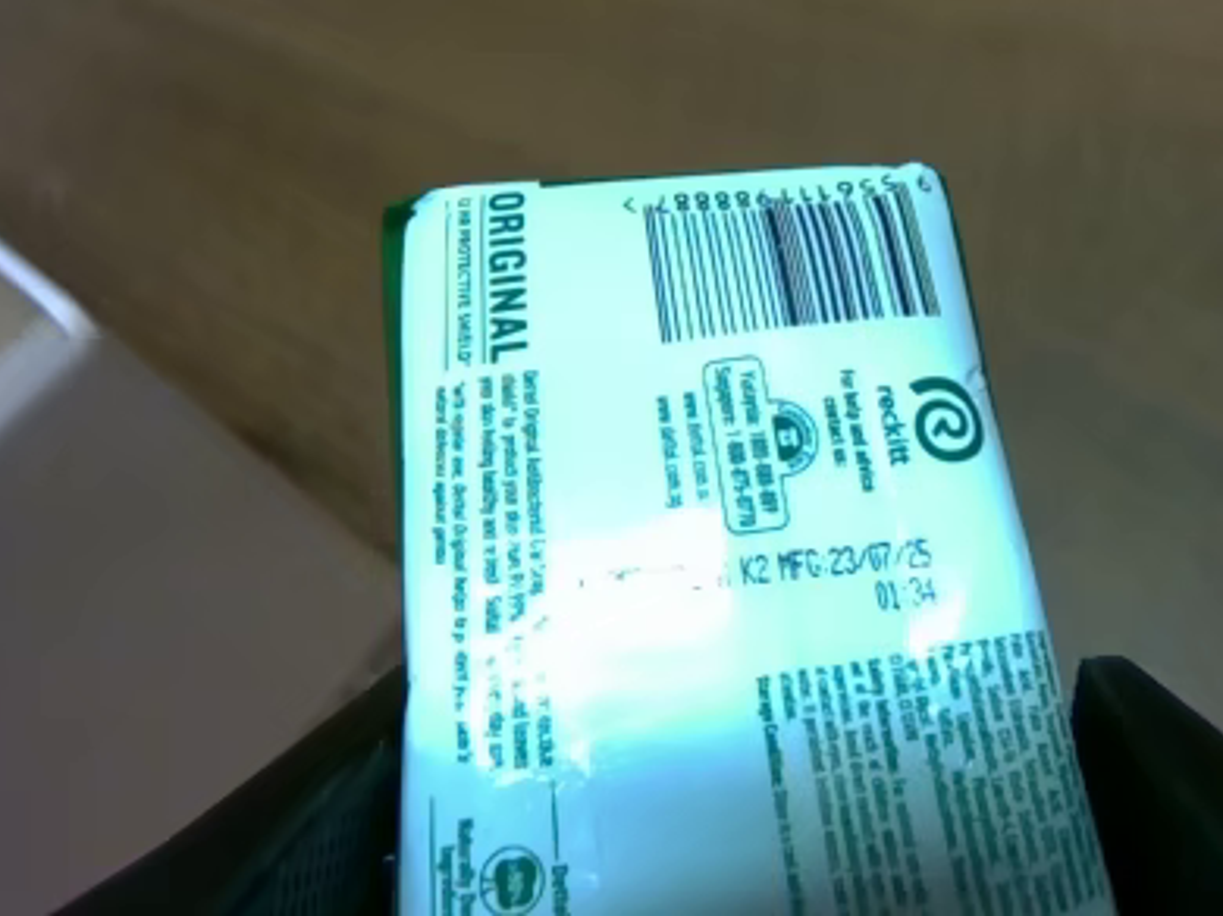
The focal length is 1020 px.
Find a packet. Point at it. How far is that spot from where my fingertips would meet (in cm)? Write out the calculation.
Where the fingertips would meet: at (760, 720), depth ≈ 9.5 cm
Packet: at (725, 541), depth ≈ 7.8 cm
Forward = object depth − fingertip depth = 7.8 − 9.5 = -1.7 cm
Right of the fingertips ≈ -0.3 cm
Down from the fingertips ≈ -2.0 cm
Straight-line distance = √(forward² + right² + down²) = √((-1.7)² + (-0.3)² + (-2.0)²) = 2.6 cm
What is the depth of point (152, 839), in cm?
16.5
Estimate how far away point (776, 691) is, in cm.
7.4
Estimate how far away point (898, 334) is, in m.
0.086
